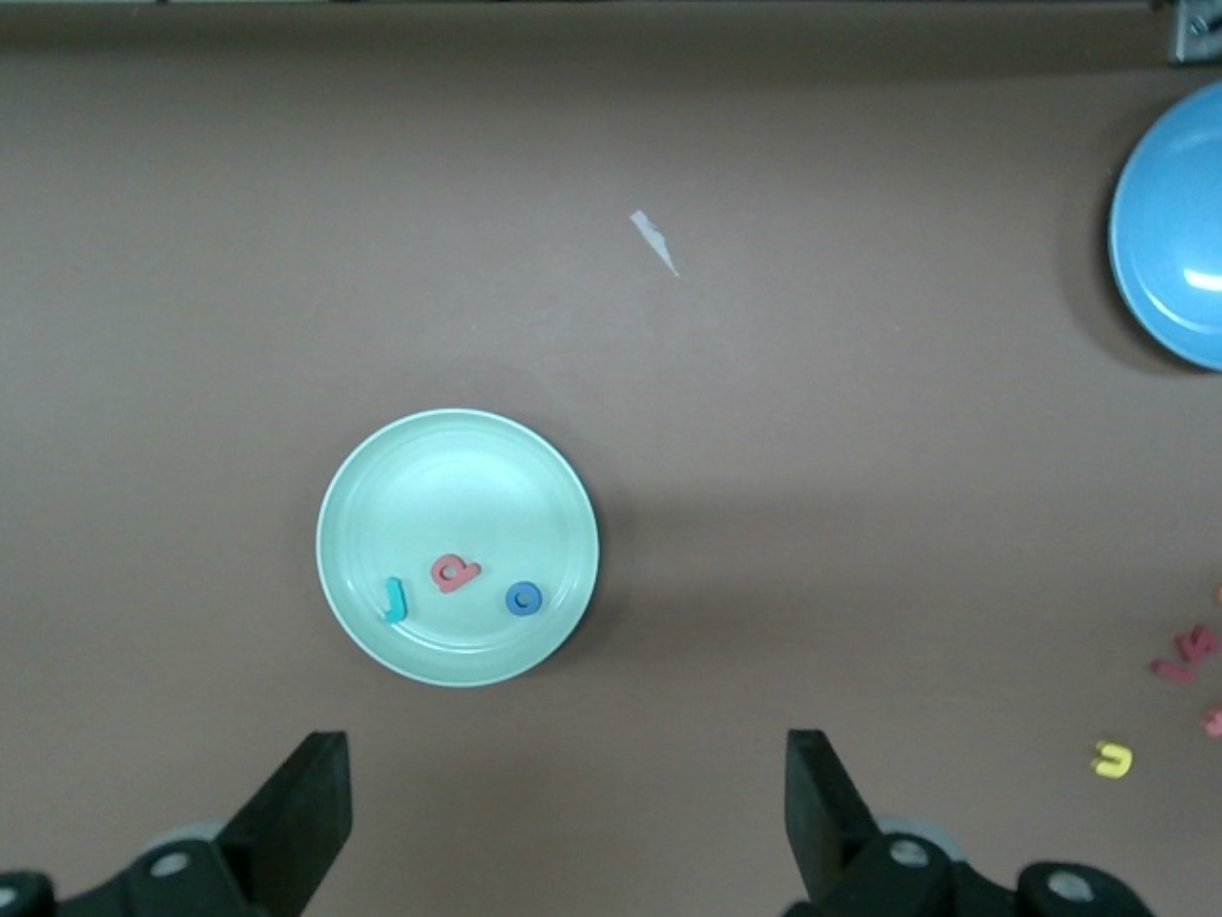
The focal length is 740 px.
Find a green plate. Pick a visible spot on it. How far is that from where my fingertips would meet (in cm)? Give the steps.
Where the fingertips would meet: at (570, 746), depth ~ 16.4 cm
Green plate: at (468, 486), depth ~ 53.6 cm
Forward = object depth - fingertip depth = 53.6 - 16.4 = 37.2 cm
Right of the fingertips ~ -9.7 cm
Down from the fingertips ~ -4.8 cm
Distance = sqrt(forward**2 + right**2 + down**2) = sqrt(37.2**2 + (-9.7)**2 + (-4.8)**2) = 38.7 cm
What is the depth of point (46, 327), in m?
0.529
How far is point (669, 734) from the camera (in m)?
0.557
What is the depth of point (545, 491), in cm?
53.6
